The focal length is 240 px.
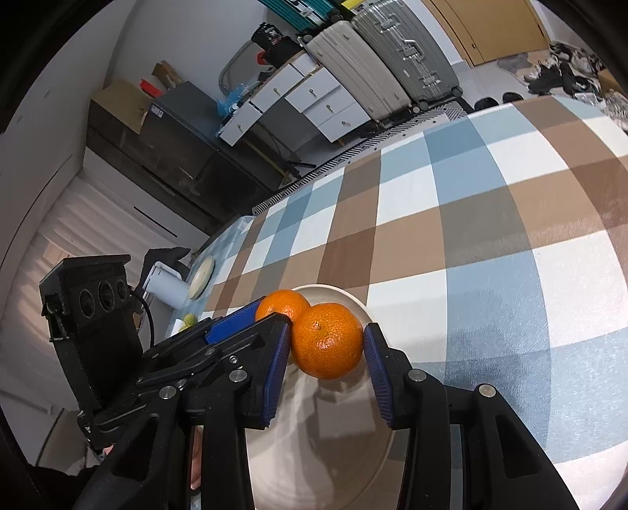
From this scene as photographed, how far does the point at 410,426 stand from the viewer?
6.3 cm

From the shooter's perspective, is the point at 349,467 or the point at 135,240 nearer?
the point at 349,467

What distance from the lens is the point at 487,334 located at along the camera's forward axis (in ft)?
0.377

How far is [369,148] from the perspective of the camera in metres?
1.349

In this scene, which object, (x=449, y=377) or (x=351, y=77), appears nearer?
(x=449, y=377)

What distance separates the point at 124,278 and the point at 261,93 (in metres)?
1.648

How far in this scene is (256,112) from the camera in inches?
53.80

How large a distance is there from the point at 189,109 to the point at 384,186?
2140 millimetres

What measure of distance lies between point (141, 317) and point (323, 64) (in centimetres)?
185.5

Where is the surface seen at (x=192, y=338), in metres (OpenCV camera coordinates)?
(-0.106, 0.053, 0.166)

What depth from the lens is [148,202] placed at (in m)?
2.411

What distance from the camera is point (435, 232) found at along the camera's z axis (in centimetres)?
17.8

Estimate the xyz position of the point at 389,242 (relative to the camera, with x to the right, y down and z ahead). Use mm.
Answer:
(58, -26, 209)

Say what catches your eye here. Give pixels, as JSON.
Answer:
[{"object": "plate", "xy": [353, 302]}]

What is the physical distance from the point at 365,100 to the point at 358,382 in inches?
62.53

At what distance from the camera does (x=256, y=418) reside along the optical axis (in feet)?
0.205

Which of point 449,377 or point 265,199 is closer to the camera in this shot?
point 449,377

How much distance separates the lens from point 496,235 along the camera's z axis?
0.453ft
